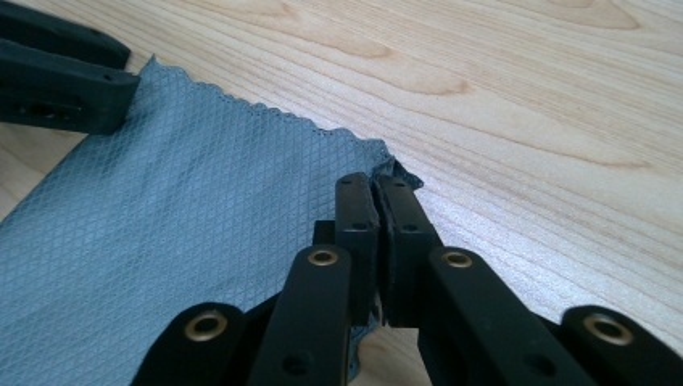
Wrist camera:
Question: Compare the depth of the point at (131, 291) and the point at (145, 37); which is closer to the camera?
Answer: The point at (131, 291).

Question: Compare the depth of the point at (168, 319) and the point at (656, 147); which is closer to the camera?
Answer: The point at (168, 319).

Question: Tell me the distance between the camera and the point at (641, 299). (Unit: inches)
Answer: 4.0 inches.

Question: I want to know how far the point at (624, 256) is from the camera. (Unit: inches)
Answer: 4.2 inches.

Question: Say the depth of the point at (41, 41). (Unit: inches)
Answer: 4.4 inches.

